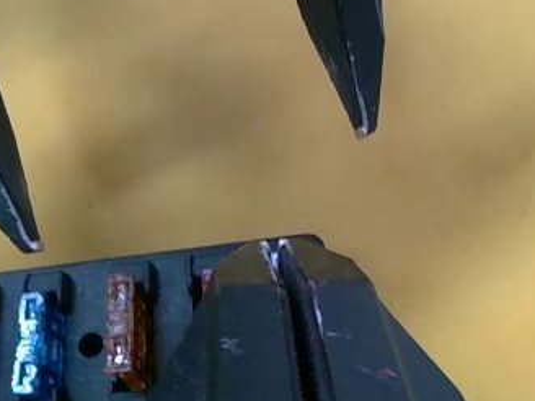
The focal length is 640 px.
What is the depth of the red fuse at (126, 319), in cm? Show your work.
Physical size: about 2.0 cm
Opposite edges: (126, 274), (126, 383)
Size in the image = 383 - 274 = 109 px
Distance = focal length * physical size / size in the image = 640 * 2.0 / 109 = 11.7 cm
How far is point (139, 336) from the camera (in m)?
0.12
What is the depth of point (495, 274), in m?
0.14
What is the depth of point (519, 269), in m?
0.14
